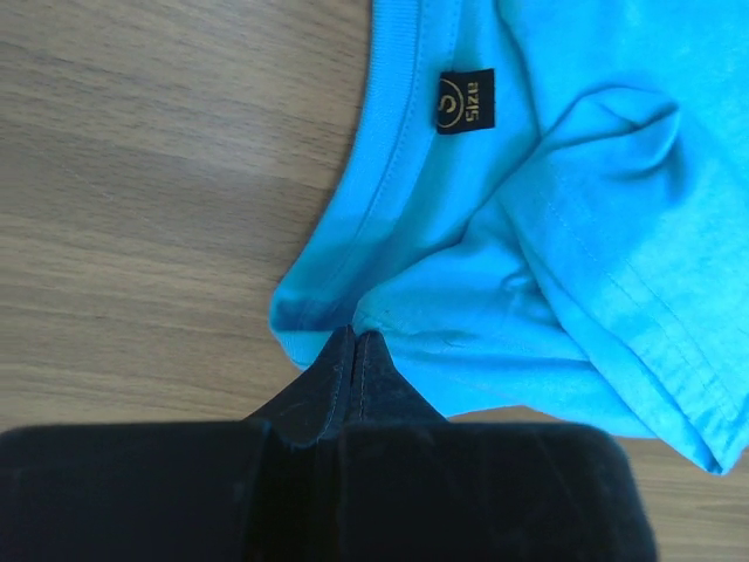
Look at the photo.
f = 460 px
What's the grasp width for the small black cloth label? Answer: 0.016m
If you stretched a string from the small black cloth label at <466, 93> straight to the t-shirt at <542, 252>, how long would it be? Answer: 0.055m
